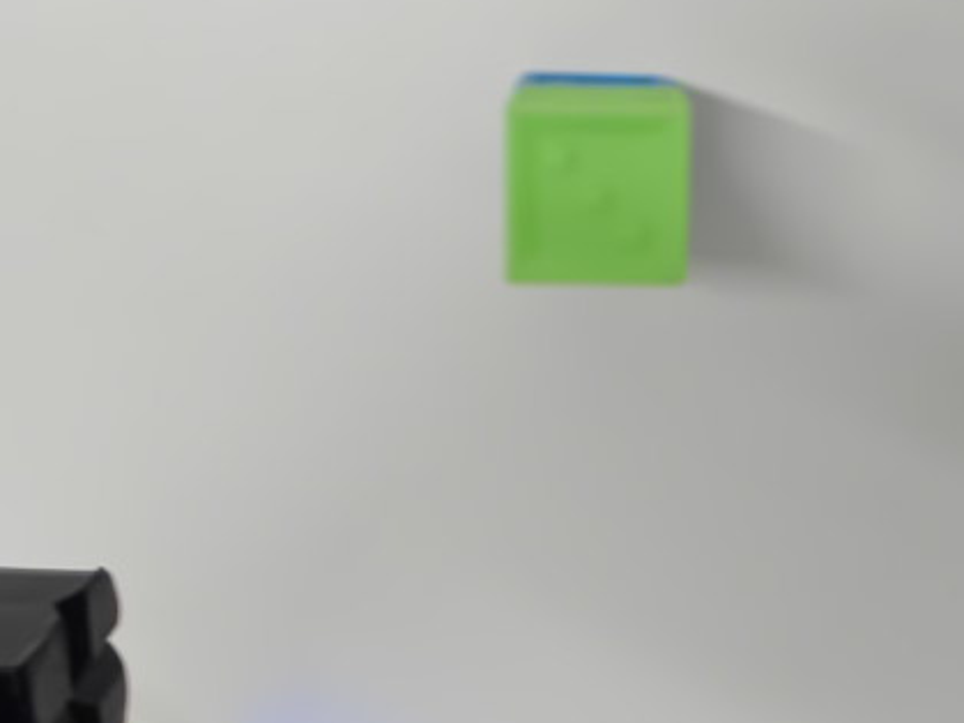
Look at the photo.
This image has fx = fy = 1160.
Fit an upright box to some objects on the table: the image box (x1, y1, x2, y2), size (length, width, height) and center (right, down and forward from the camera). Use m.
1. green cube: [506, 74, 690, 283], [0.055, 0.052, 0.103], [0.039, -0.066, 0.382] m

